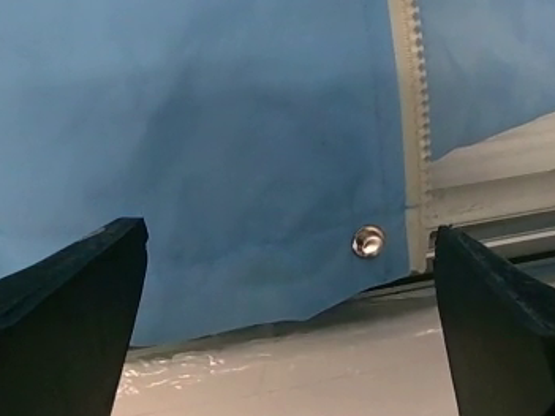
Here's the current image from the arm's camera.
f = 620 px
1. Tell me the sideways offset of the metal snap at 367,241 relative to the end effector. In meters, please. Return JSON. Use signs: + is right.
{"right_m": 0.023}
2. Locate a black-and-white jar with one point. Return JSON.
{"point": null}
